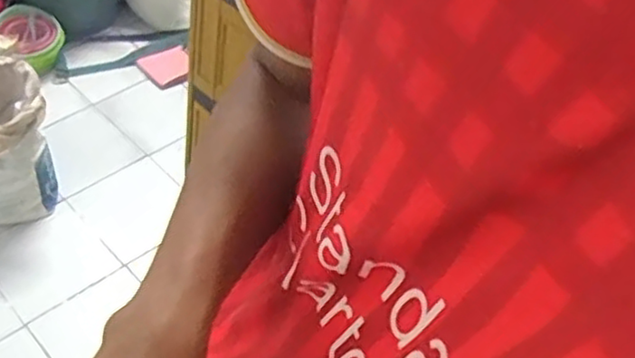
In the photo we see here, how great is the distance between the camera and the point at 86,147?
6.183 feet

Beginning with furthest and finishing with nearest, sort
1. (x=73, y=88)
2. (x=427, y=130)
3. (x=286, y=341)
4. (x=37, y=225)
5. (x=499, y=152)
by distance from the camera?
(x=73, y=88) → (x=37, y=225) → (x=286, y=341) → (x=427, y=130) → (x=499, y=152)

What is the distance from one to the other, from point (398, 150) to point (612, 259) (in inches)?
3.07

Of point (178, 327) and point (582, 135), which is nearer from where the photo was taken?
point (582, 135)

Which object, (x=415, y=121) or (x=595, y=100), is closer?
(x=595, y=100)

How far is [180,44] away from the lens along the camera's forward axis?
87.61 inches

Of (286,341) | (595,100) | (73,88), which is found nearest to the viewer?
(595,100)

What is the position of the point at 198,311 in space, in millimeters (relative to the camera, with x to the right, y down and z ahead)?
(-56, 63, 319)

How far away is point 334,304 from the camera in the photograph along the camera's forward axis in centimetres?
31.2

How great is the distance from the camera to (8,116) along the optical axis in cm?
146.8

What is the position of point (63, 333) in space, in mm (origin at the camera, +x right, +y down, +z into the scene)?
(-593, 361, 1527)

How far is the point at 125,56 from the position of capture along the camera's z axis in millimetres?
2137

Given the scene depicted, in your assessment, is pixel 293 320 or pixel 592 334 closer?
pixel 592 334

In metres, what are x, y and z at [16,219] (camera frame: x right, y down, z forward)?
(-0.764, 0.102, 1.653)

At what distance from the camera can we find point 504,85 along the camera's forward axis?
20.5cm

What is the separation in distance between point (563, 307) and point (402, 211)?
0.199 feet

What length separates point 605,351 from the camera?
0.192 meters

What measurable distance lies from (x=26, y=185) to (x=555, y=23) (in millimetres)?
1633

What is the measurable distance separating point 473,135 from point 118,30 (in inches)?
83.09

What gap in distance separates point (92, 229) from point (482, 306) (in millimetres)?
1613

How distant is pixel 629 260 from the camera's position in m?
0.187

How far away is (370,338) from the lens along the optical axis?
0.285 m

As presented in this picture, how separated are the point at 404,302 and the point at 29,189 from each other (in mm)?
1563
